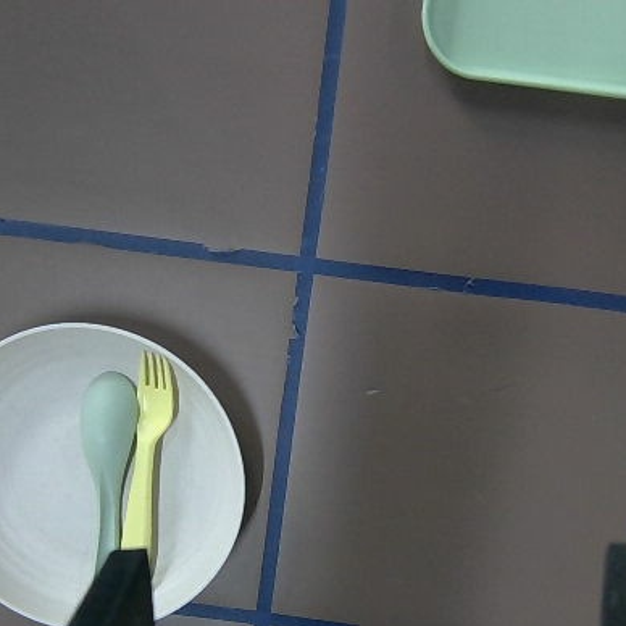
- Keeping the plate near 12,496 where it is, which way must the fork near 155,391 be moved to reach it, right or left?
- Left.
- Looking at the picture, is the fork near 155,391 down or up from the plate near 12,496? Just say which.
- Up.
